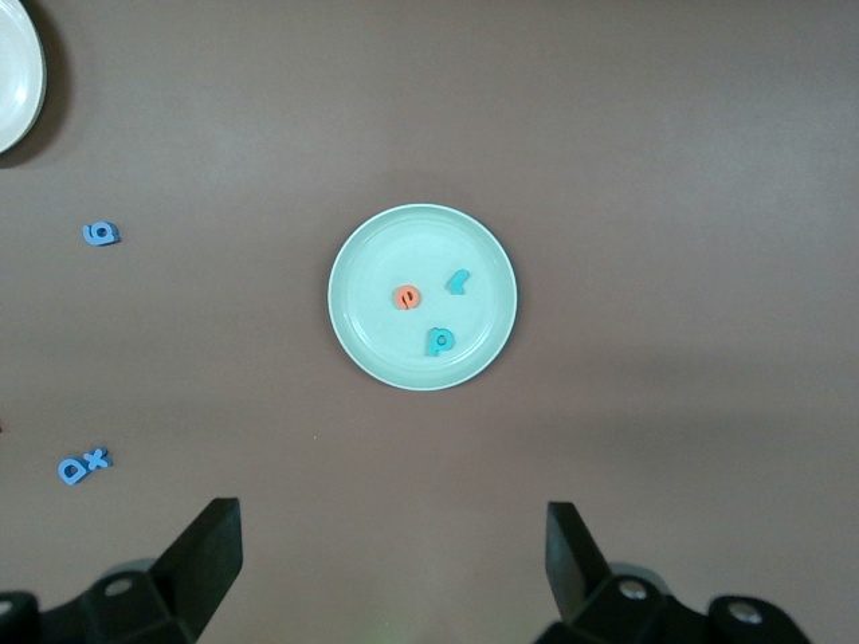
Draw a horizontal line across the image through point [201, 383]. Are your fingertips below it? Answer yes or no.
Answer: yes
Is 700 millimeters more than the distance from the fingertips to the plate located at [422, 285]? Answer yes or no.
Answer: yes
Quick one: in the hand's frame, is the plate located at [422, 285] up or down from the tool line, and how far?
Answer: up by 55 millimeters
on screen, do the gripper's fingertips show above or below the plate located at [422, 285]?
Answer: below
